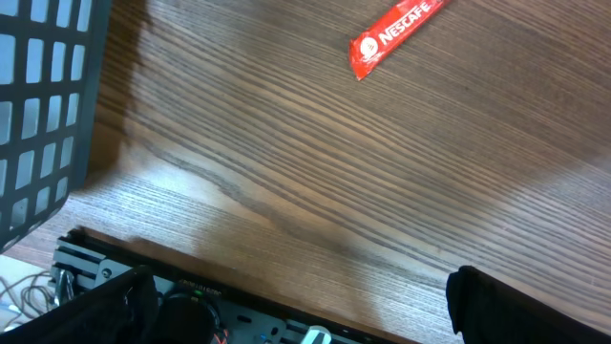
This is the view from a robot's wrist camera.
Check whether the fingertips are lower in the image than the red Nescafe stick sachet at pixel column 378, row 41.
yes
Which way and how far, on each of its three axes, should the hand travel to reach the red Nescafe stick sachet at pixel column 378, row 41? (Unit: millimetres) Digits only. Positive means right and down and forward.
[+63, -56, +219]
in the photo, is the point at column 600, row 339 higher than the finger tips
no
